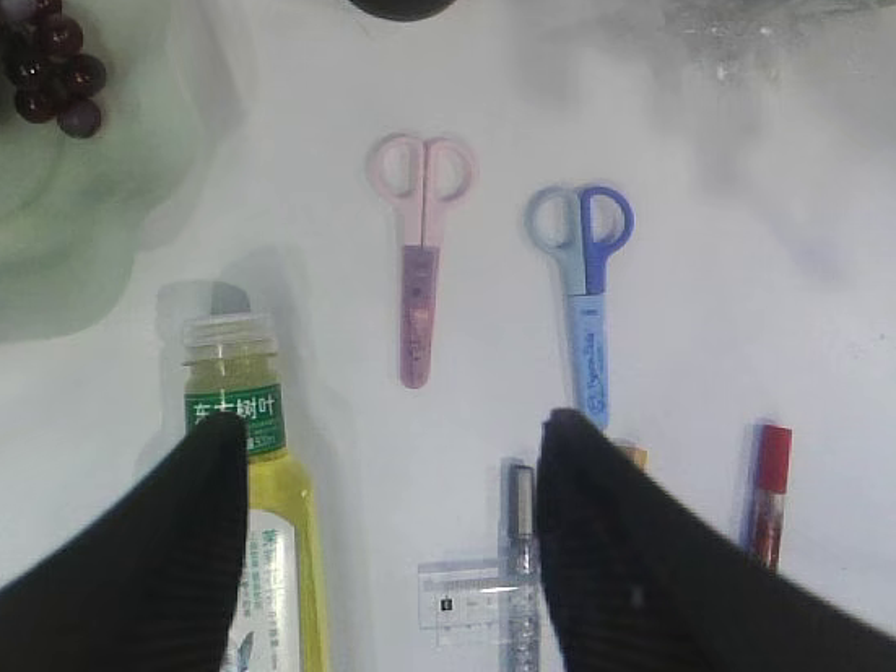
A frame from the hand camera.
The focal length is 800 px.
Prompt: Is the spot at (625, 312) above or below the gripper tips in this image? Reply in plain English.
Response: In the image, the spot at (625, 312) is above the gripper tips.

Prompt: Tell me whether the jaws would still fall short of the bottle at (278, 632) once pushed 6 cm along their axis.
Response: yes

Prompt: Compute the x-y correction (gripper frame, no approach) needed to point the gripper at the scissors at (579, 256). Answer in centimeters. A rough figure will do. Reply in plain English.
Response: To center the scissors at (579, 256) on the tool axis, the gripper moves 10 cm right and 7 cm down.

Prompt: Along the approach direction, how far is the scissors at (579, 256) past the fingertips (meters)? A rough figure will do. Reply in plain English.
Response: The forward offset of the scissors at (579, 256) from the gripper's fingertips along the approach axis is 0.27 m.

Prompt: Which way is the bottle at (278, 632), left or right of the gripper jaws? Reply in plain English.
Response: To line up with the bottle at (278, 632), the gripper must shift left.

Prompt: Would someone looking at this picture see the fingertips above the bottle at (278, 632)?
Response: Yes.

